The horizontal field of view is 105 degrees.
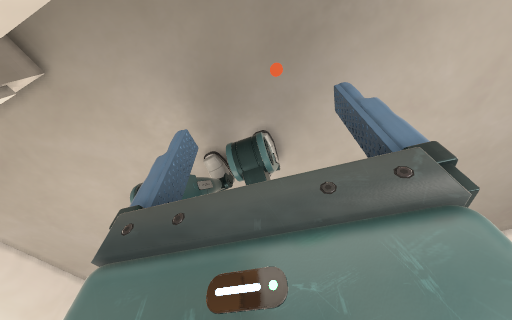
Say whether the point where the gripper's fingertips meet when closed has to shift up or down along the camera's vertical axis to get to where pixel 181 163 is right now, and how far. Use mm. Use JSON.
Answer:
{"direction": "down", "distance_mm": 33}

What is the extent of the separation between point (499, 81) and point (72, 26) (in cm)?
163.1

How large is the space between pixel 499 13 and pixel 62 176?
194.5cm

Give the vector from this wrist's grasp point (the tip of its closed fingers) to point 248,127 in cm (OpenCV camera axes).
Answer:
(-3.6, -11.6, 74.1)

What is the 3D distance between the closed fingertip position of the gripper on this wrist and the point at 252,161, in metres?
0.307

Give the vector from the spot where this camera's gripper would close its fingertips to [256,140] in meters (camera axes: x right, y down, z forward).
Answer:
(-0.001, -0.015, 0.312)

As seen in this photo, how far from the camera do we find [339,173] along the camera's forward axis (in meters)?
0.062

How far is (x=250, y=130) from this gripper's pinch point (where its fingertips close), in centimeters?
75.8

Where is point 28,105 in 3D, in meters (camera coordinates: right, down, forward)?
(-0.912, -0.219, 0.791)

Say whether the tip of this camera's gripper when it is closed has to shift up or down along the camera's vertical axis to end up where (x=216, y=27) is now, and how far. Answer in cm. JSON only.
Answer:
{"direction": "up", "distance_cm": 42.0}

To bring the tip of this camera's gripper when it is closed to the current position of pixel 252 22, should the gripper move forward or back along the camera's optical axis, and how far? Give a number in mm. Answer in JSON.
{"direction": "forward", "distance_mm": 517}

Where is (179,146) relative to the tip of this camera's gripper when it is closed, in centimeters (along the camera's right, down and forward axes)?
(-5.5, 2.1, -1.3)

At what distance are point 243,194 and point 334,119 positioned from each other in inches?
36.02

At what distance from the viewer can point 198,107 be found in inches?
32.57

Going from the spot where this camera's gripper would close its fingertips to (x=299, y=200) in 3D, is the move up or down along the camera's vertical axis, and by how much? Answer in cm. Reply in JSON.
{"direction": "down", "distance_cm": 4.3}

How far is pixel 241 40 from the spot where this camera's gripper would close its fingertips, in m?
0.673

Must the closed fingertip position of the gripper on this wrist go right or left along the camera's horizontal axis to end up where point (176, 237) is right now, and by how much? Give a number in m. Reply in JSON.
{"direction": "left", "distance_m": 0.027}

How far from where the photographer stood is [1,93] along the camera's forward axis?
0.604 meters

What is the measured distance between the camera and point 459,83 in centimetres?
81.8

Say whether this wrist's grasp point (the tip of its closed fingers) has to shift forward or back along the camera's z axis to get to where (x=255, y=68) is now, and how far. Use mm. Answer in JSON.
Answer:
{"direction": "forward", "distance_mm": 600}
